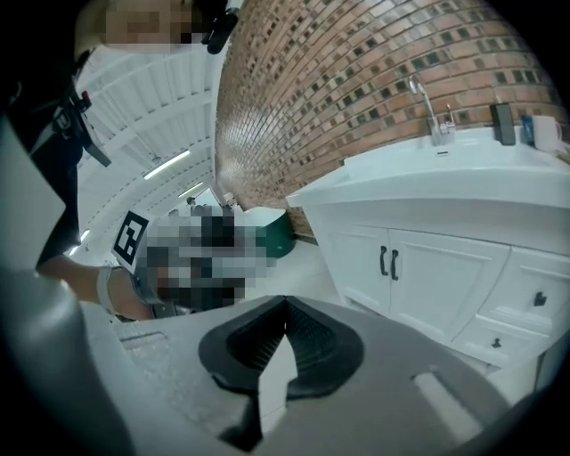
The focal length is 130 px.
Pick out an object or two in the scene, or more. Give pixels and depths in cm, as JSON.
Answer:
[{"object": "handles", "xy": [393, 264], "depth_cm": 33.0}]

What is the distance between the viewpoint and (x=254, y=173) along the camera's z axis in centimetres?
192.4

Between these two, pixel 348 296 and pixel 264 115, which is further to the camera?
pixel 264 115

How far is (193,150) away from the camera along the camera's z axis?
9.598ft

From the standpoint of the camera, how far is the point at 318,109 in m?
0.652

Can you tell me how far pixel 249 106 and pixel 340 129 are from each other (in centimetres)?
105.6

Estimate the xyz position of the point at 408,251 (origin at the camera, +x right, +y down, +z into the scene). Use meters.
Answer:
(0.312, 0.061, 0.271)

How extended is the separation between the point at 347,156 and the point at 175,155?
3177 millimetres

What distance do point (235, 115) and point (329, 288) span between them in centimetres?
217.4

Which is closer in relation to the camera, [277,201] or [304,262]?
[304,262]

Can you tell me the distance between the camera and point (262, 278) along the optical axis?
4.946 feet

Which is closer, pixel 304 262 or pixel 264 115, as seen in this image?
pixel 264 115

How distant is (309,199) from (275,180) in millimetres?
1243

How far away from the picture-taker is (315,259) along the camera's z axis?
1406 millimetres

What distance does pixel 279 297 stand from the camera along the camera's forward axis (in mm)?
99

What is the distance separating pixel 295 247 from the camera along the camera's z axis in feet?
6.055

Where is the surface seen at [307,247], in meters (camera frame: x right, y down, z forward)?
(0.281, 0.251, 1.708)

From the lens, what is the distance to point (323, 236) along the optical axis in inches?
22.21
